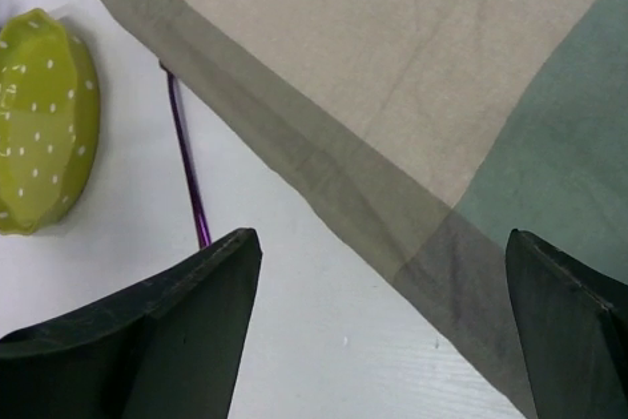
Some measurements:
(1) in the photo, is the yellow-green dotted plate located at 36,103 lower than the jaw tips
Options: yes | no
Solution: no
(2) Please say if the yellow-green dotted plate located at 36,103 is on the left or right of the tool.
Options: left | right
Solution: left
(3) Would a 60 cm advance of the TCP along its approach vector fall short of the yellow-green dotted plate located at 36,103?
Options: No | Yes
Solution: No
